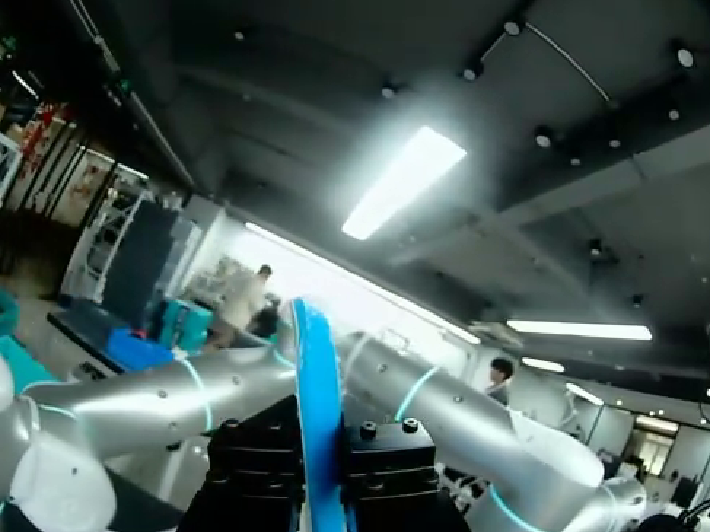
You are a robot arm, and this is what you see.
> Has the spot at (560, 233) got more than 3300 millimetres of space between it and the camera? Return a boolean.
false
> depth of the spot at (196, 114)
305.8 centimetres
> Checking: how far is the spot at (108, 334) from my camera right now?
127.2 centimetres
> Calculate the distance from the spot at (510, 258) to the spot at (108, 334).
372.4 centimetres
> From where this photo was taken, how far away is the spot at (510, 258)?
321.5 centimetres
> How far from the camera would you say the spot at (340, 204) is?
390.1 centimetres
